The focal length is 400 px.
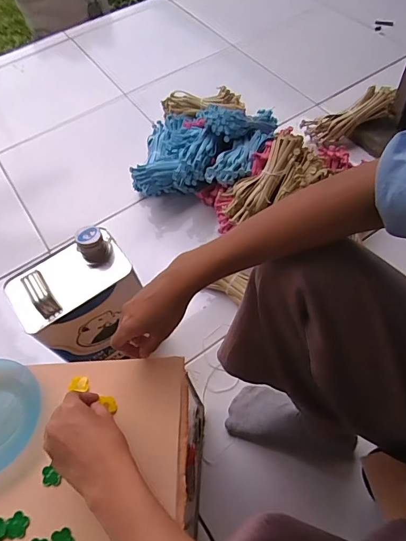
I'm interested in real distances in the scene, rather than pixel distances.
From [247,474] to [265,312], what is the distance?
13.71 inches

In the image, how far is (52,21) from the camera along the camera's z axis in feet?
5.043

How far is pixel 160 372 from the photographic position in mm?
489

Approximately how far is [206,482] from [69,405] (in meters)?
0.356

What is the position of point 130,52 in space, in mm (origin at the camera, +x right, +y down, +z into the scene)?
(-274, -825, 1517)

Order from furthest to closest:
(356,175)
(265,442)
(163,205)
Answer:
(163,205) → (265,442) → (356,175)

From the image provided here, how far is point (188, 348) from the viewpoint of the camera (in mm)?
749

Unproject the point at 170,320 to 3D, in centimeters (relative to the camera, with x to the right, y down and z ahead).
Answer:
(-3.3, 5.2, 42.3)

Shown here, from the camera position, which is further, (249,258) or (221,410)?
(221,410)

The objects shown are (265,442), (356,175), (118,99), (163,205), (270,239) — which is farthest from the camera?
(118,99)

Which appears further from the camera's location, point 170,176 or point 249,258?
point 170,176

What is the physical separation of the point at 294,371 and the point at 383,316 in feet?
0.465

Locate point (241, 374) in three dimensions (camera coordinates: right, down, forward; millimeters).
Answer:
(56, 147, 567)

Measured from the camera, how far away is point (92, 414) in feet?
1.303

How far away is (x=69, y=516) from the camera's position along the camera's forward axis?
428mm

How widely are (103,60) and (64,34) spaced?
197mm

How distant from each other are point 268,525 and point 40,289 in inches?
15.71

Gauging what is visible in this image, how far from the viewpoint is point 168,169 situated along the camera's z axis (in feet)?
2.778

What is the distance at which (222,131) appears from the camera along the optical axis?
0.811 meters

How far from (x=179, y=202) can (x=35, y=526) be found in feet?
2.174

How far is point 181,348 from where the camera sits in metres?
0.748

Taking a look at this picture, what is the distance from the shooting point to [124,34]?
144.8 centimetres

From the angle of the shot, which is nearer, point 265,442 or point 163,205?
point 265,442
